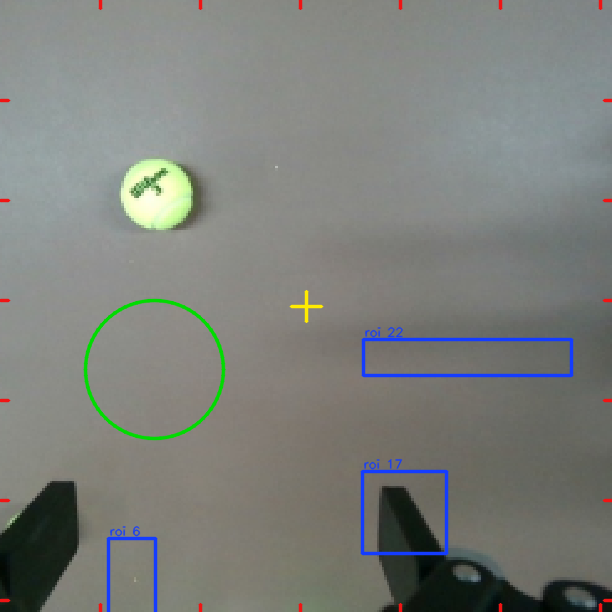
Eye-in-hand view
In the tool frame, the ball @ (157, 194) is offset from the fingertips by 0.087 metres to the left, 0.152 metres up and 0.332 metres forward.
